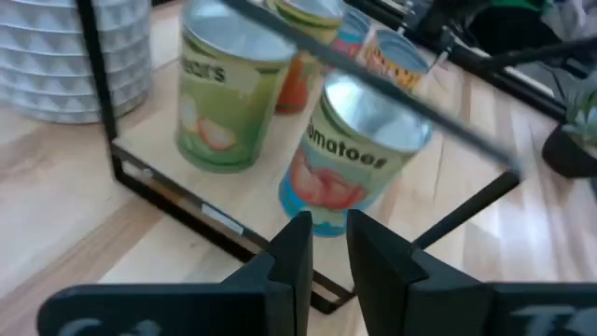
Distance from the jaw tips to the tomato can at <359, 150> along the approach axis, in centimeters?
5.7
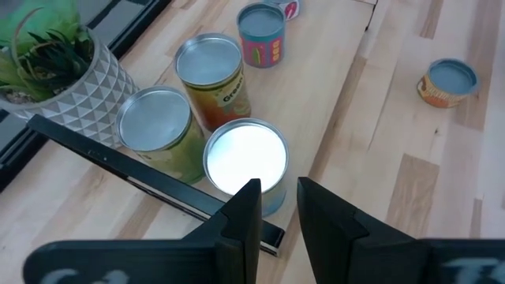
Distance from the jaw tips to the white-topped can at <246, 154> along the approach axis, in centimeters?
9.8
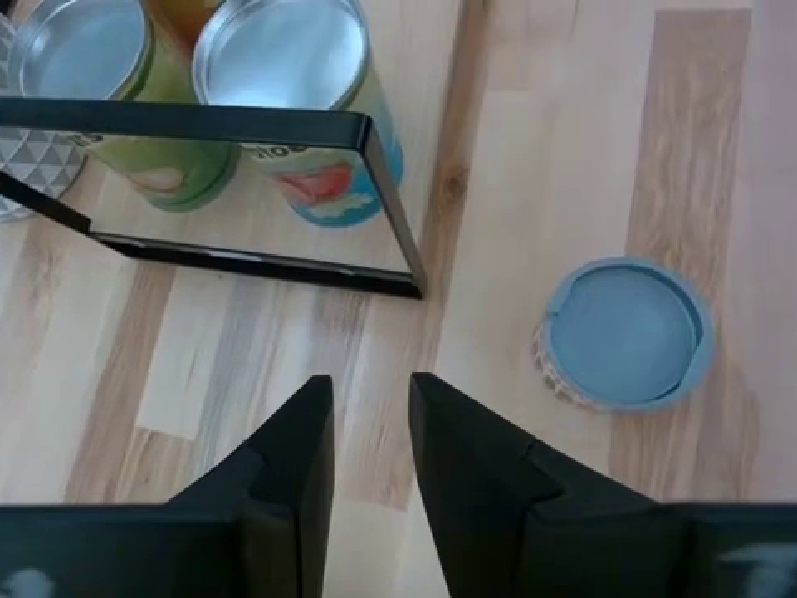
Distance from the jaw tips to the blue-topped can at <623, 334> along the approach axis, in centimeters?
11.7
